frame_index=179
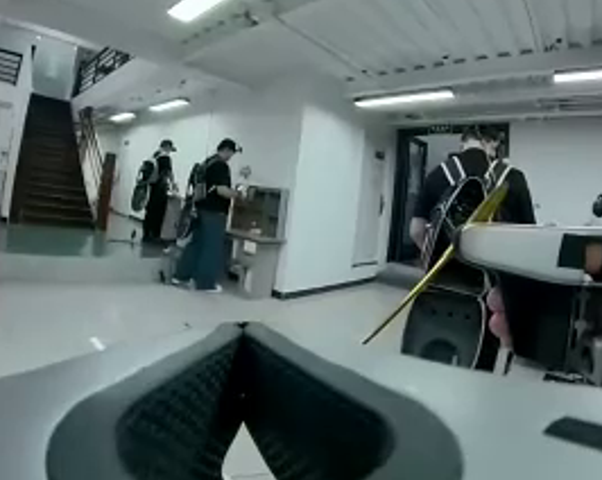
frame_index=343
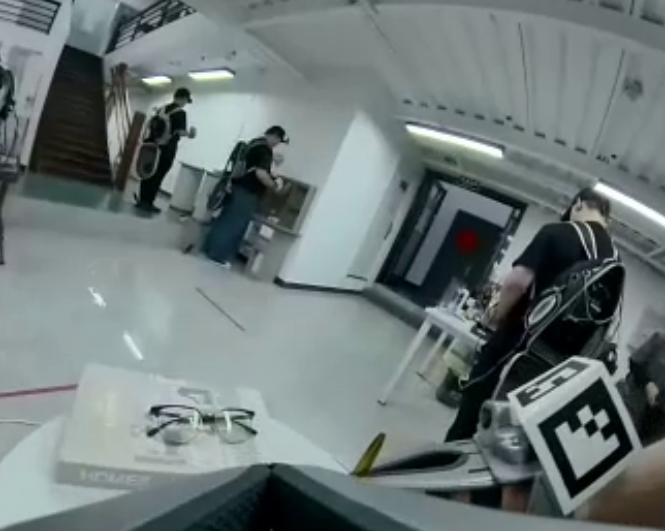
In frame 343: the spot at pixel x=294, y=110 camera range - 3.9 m
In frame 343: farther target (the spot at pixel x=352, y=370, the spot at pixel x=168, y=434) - the spot at pixel x=352, y=370
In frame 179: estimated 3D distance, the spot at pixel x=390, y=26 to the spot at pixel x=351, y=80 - 1.5 m
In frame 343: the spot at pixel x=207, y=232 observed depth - 3.6 m
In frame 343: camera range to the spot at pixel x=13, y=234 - 1.8 m
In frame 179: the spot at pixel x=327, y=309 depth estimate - 4.0 m
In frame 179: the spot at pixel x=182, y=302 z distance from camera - 3.4 m
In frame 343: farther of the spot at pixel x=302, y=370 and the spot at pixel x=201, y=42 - the spot at pixel x=201, y=42
